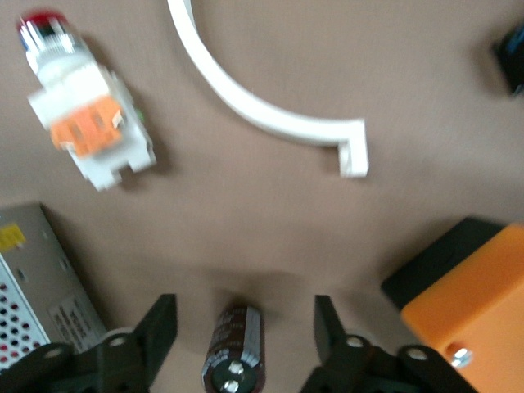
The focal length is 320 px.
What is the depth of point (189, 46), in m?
0.148
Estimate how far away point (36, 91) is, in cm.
17.1
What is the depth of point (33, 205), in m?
0.175
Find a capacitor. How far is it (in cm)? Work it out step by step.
Location: (233, 368)
Endpoints: (209, 348), (264, 348)
Span in the image = 264 - 209 = 55 px
True span ≈ 2.6 cm
Distance from the camera = focal length × true span / span in the image = 320 × 2.6 / 55 = 15.1 cm
